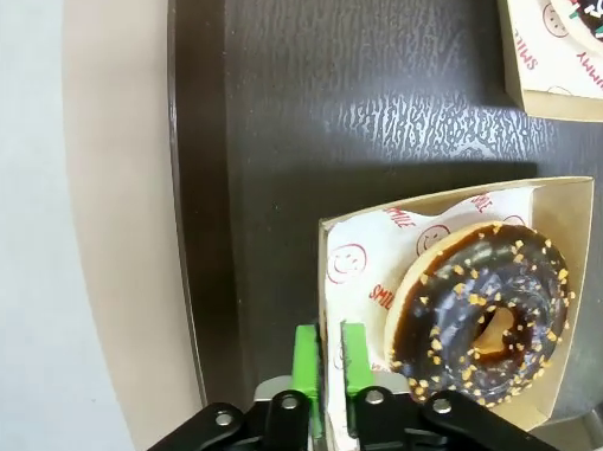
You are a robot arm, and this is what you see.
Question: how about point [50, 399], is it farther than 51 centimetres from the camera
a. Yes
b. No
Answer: b

